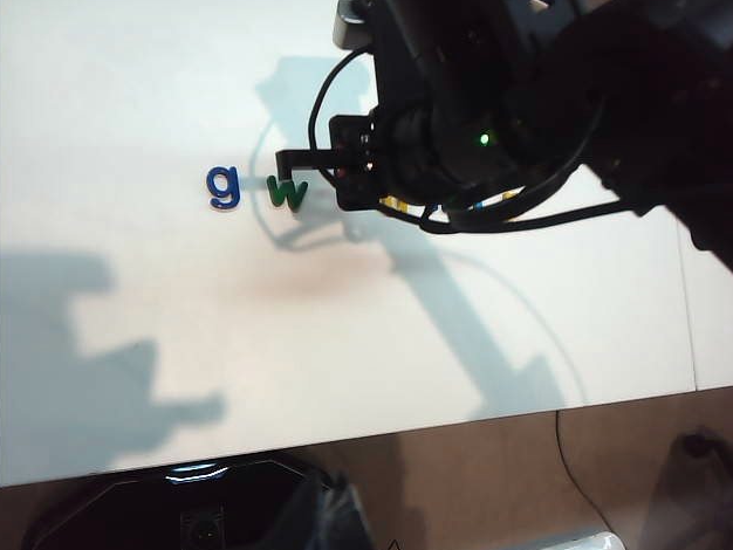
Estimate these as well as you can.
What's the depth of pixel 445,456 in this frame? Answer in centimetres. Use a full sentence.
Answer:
Pixel 445,456 lies at roughly 115.0 centimetres from the camera.
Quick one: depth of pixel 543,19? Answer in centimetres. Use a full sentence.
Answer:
Pixel 543,19 is at a depth of 20.5 centimetres.
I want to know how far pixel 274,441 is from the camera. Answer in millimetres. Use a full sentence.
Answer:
The range from the camera to pixel 274,441 is 402 millimetres.
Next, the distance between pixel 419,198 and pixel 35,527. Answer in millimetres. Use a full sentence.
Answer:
Pixel 419,198 and pixel 35,527 sit about 873 millimetres from each other.
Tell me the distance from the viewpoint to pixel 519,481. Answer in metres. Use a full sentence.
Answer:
Pixel 519,481 appears at a camera distance of 1.217 metres.
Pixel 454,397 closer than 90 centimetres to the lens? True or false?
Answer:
true
